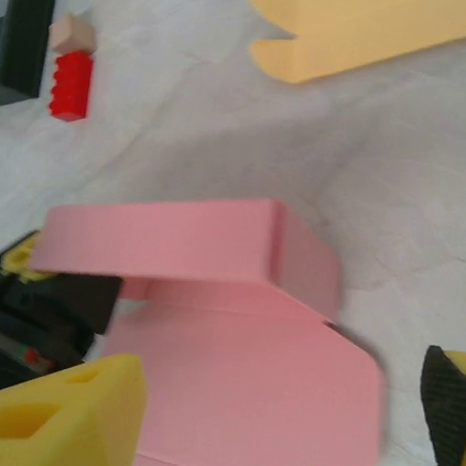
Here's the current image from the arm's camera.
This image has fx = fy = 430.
the tan block lateral position vs fingertips: Left by 0.21 meters
fingers to the tan block forward along the gripper's pointing direction: 0.39 meters
the tan block vertical displacement from end effector boresight, wrist camera: Up by 0.04 meters
